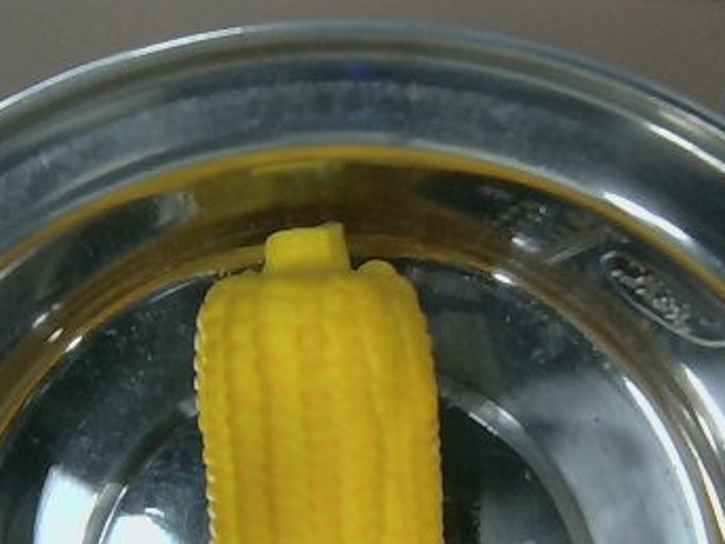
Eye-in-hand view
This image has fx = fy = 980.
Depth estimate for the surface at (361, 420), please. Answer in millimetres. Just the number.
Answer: 189
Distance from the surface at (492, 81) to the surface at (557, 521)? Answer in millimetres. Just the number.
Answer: 127
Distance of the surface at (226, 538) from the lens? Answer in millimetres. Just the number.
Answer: 195
